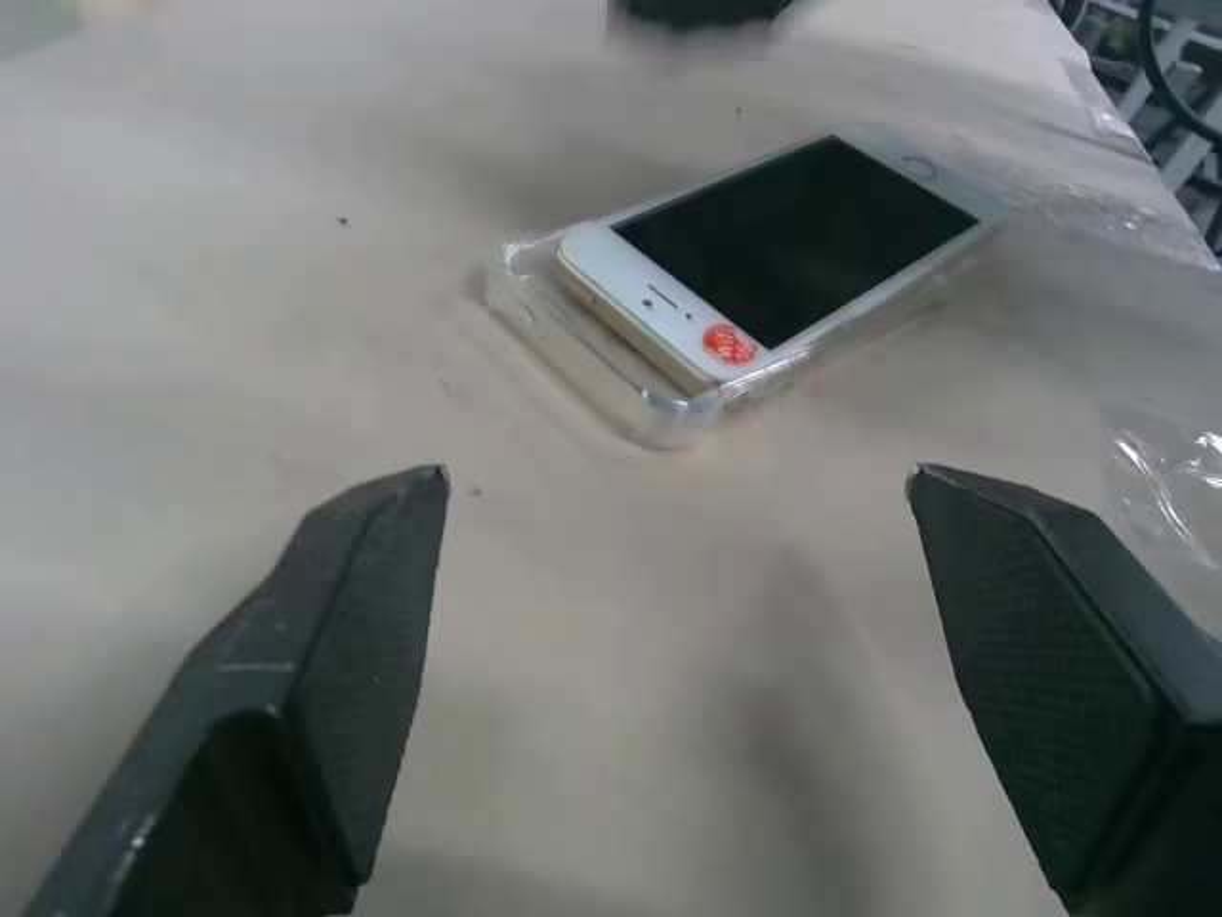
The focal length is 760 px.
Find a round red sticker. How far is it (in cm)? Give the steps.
Pixel: (726, 342)
Endpoints: (707, 329), (748, 361)
Size in pixels = √((748 − 707)² + (361 − 329)²) = 52 px
Physical size ≈ 1.0 cm
Distance = focal length × physical size / size in pixels = 760 × 1.0 / 52 = 14.6 cm
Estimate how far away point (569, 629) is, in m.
0.105
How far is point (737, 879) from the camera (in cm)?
8.8
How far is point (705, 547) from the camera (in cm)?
12.3
